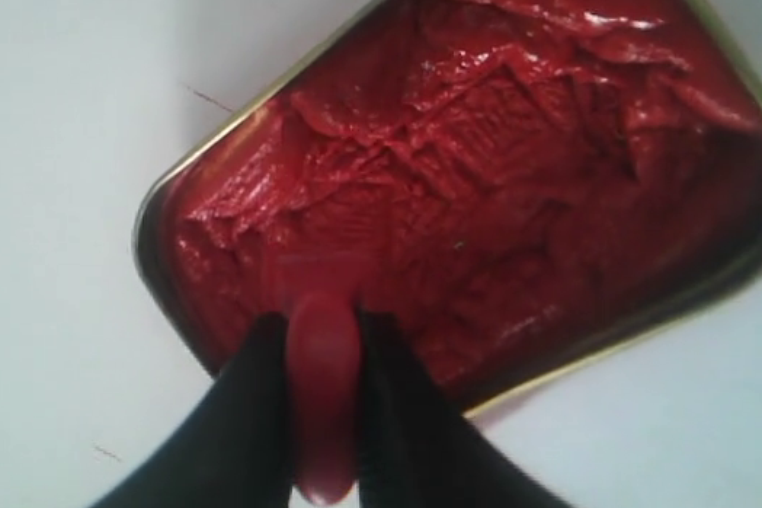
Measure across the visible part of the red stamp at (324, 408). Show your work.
True size: about 3.1 cm
Edge pixels: (324, 290), (324, 505)
Apparent size = 505 - 290 = 215 px
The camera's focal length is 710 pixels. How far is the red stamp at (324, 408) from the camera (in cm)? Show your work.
Depth = focal length * true size / apparent size = 710 * 3.1 / 215 = 10.2 cm
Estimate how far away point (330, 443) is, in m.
0.103
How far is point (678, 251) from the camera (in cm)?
14.0
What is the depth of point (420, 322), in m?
0.170
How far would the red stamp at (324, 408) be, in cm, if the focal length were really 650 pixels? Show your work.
Depth = focal length * true size / apparent size = 650 * 3.1 / 215 = 9.4 cm
